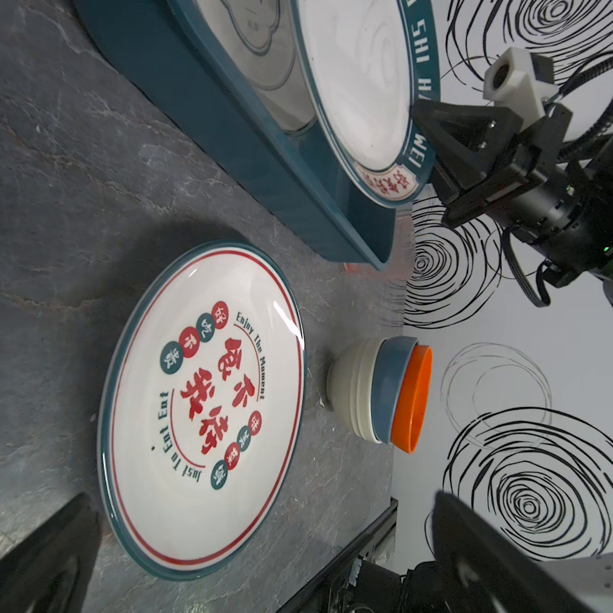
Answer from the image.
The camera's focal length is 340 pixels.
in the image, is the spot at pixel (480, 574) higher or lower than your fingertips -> Lower.
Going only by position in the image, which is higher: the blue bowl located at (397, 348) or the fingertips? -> The blue bowl located at (397, 348).
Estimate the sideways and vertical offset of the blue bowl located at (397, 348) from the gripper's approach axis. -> Right by 14.4 centimetres and down by 10.9 centimetres.
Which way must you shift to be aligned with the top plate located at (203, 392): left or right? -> Left.
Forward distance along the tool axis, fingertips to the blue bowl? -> ~24.8 centimetres.
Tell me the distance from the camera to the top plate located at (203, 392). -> ~23.5 centimetres.
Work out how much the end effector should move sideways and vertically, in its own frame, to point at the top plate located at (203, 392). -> Left by 4.1 centimetres and down by 6.4 centimetres.
